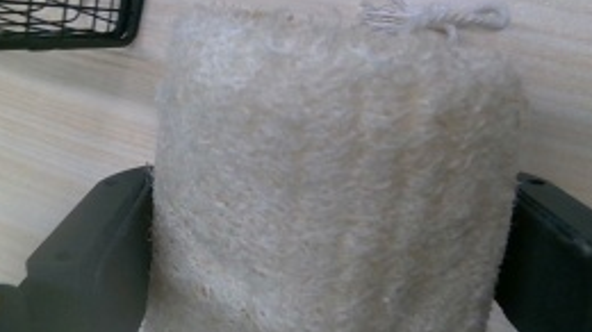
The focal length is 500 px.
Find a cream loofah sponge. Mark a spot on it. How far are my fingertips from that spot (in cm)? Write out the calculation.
Where the fingertips would meet: at (311, 196), depth ≈ 11.2 cm
Cream loofah sponge: at (326, 226), depth ≈ 6.8 cm
Forward = object depth - fingertip depth = 6.8 - 11.2 = -4.4 cm
Right of the fingertips ≈ -0.1 cm
Down from the fingertips ≈ 0.1 cm
Distance = √(forward² + right² + down²) = √((-4.4)² + (-0.1)² + 0.1²) = 4.4 cm
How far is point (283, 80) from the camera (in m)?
0.064
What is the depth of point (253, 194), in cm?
6.9
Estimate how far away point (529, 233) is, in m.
0.081
